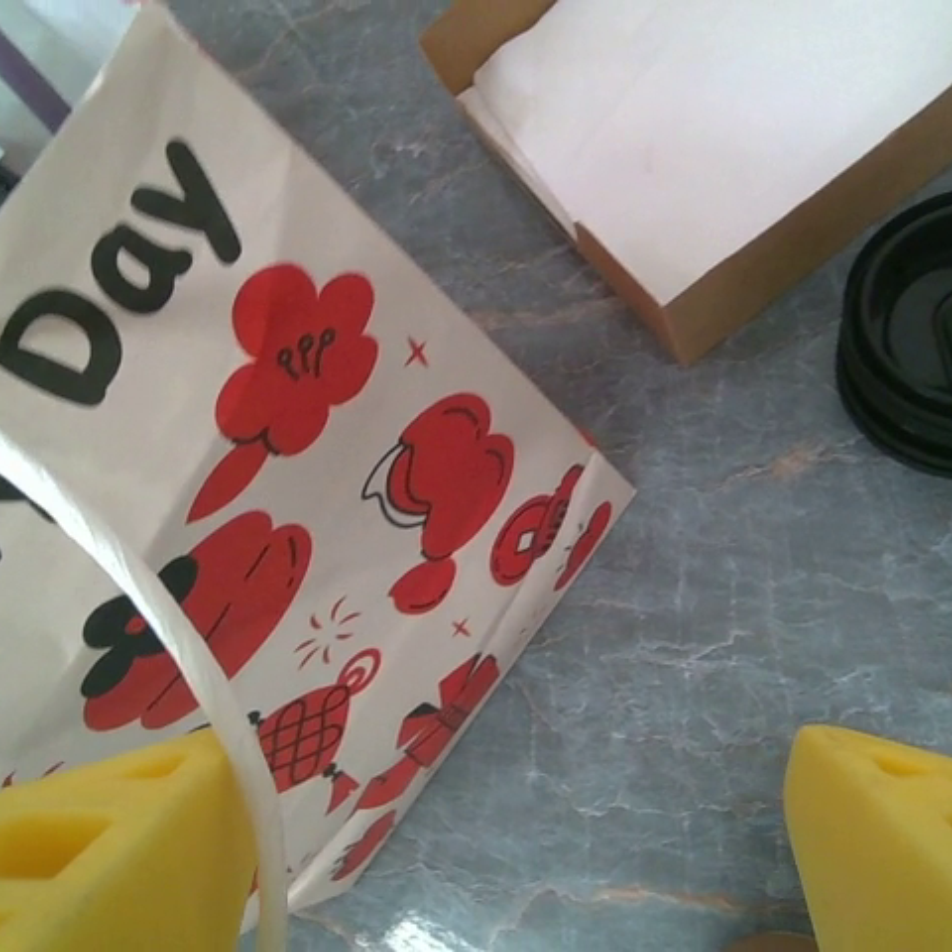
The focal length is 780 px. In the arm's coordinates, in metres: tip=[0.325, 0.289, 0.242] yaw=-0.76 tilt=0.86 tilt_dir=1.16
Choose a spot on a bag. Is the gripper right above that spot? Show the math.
Bag: at (185, 322)
Going straight down, the gripper lands at: (747, 746)
Error right in the picture: about -0.063 m
Error up in the picture: about 0.073 m
Picture right, in the arm's axes = (cos(yaw), sin(yaw)) = (cos(-0.76), sin(-0.76)) = (0.725, -0.689)
Picture up, in the arm's axes = (-sin(yaw), cos(yaw)) = (0.689, 0.725)
Move = error right * picture right + error up * picture up = -0.063 * (0.725, -0.689) + 0.073 * (0.689, 0.725) = (0.005, 0.096) m
Target = tip + move = (0.325, 0.289) + (0.005, 0.096) = (0.330, 0.385) m
Length of the move = sqrt(0.005^2 + 0.096^2) = 0.096 m
Lined up (within 0.02 m)? 0.096 >= 0.02, so no
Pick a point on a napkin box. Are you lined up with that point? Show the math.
Napkin box: at (693, 322)
Going straight down, the gripper lands at: (747, 746)
Error right in the picture: about -0.002 m
Error up in the picture: about 0.161 m
Picture right, in the arm's axes = (cos(yaw), sin(yaw)) = (cos(-0.76), sin(-0.76)) = (0.725, -0.689)
Picture up, in the arm's axes = (-sin(yaw), cos(yaw)) = (0.689, 0.725)
Move = error right * picture right + error up * picture up = -0.002 * (0.725, -0.689) + 0.161 * (0.689, 0.725) = (0.109, 0.118) m
Target = tip + move = (0.325, 0.289) + (0.109, 0.118) = (0.434, 0.407) m
Length of the move = sqrt(0.109^2 + 0.118^2) = 0.161 m
Lined up (within 0.02 m)? 0.161 >= 0.02, so no
